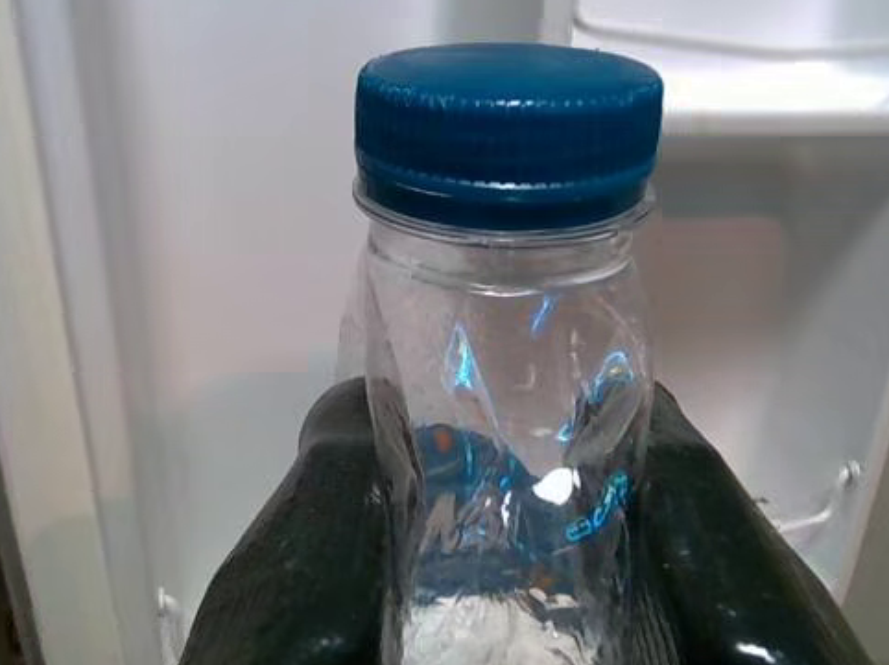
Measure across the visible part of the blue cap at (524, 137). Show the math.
Actual size: about 2.8 cm
Opposite edges: (355, 137), (659, 137)
Apparent size = 659 - 355 = 304 px
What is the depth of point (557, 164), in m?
0.06
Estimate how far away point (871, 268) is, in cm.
32.1
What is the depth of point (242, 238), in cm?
27.0
